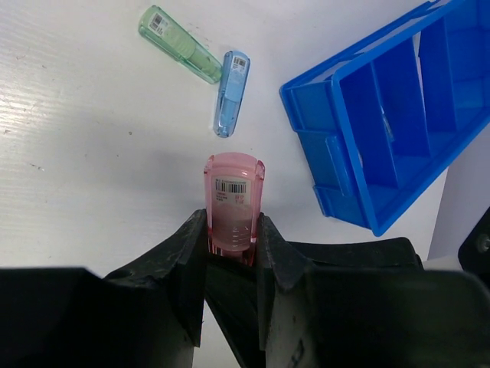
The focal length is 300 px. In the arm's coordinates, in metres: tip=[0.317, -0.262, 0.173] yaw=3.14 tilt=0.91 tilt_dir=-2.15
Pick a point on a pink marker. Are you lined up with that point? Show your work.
Pink marker: at (233, 199)
Going straight down, the gripper lands at: (232, 220)
Error right in the image: about -0.007 m
Error up in the image: about 0.013 m
Image right, in the arm's axes = (cos(yaw), sin(yaw)) = (cos(3.14), sin(3.14)) = (-1.000, 0.002)
Image up, in the arm's axes = (-sin(yaw), cos(yaw)) = (-0.002, -1.000)
Move = error right * image right + error up * image up = -0.007 * (-1.000, 0.002) + 0.013 * (-0.002, -1.000) = (0.007, -0.013) m
Goal = tip + move = (0.317, -0.262) + (0.007, -0.013) = (0.324, -0.275) m
Length of the move = sqrt(0.007^2 + (-0.013)^2) = 0.015 m
Lined up (within 0.02 m)? 0.015 < 0.02, so yes
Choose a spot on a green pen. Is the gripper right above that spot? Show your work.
Green pen: at (179, 44)
Going straight down, the gripper lands at: (232, 220)
Error right in the image: about 0.034 m, ignoring height (the point only appears left of the landing spot because of the viewpoint)
Error up in the image: about 0.123 m
Image right, in the arm's axes = (cos(yaw), sin(yaw)) = (cos(3.14), sin(3.14)) = (-1.000, 0.002)
Image up, in the arm's axes = (-sin(yaw), cos(yaw)) = (-0.002, -1.000)
Move = error right * image right + error up * image up = 0.034 * (-1.000, 0.002) + 0.123 * (-0.002, -1.000) = (-0.034, -0.123) m
Goal = tip + move = (0.317, -0.262) + (-0.034, -0.123) = (0.283, -0.385) m
Length of the move = sqrt((-0.034)^2 + (-0.123)^2) = 0.128 m
Lined up (within 0.02 m)? 0.128 >= 0.02, so no
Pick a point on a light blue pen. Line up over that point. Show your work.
Light blue pen: at (232, 92)
Going straight down, the gripper lands at: (232, 220)
Error right in the image: about 0.089 m
Error up in the image: about 0.086 m
Image right, in the arm's axes = (cos(yaw), sin(yaw)) = (cos(3.14), sin(3.14)) = (-1.000, 0.002)
Image up, in the arm's axes = (-sin(yaw), cos(yaw)) = (-0.002, -1.000)
Move = error right * image right + error up * image up = 0.089 * (-1.000, 0.002) + 0.086 * (-0.002, -1.000) = (-0.089, -0.086) m
Goal = tip + move = (0.317, -0.262) + (-0.089, -0.086) = (0.228, -0.348) m
Length of the move = sqrt((-0.089)^2 + (-0.086)^2) = 0.124 m
Lined up before the move (within 0.02 m)? 0.124 >= 0.02, so no
